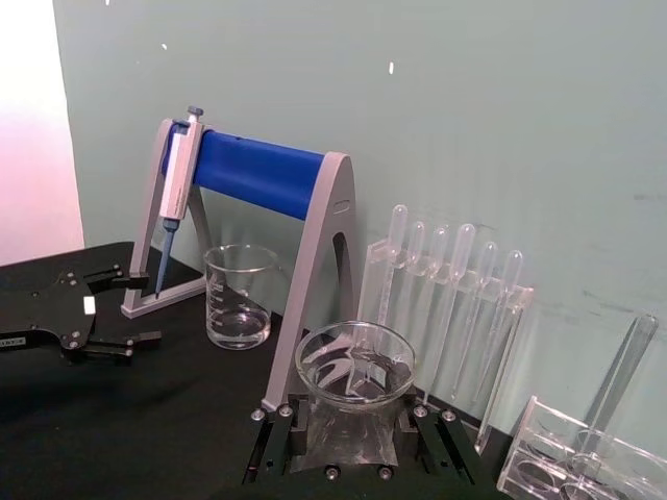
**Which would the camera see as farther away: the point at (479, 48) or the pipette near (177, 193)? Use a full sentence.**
Ranking the point at (479, 48) and the pipette near (177, 193) by depth, the farther comes out as the pipette near (177, 193).

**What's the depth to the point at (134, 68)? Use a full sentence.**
From the lens, the point at (134, 68) is about 71.5 cm away.

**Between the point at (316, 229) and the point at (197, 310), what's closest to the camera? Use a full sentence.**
Between the point at (316, 229) and the point at (197, 310), the lens is nearest to the point at (316, 229).

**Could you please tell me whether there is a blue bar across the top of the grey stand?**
Yes, the grey stand has a blue bar across its top.

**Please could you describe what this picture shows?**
A robot gripper holds a clear glass vessel over a black table with a pipette on a blue and grey stand, a glass beaker, a rack of plastic droppers and a test tube in a clear rack.

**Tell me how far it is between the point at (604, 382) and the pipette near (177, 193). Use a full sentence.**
Measured point to point, the point at (604, 382) and the pipette near (177, 193) are 49.2 cm apart.

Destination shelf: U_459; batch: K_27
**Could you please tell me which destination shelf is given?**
U_459

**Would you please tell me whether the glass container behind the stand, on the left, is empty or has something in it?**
It has a small amount of clear liquid in it.

